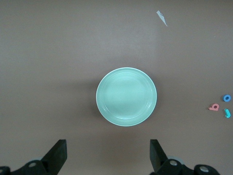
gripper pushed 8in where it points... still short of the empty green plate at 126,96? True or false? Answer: True.
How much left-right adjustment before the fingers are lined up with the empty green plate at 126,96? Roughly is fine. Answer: Right 4cm.
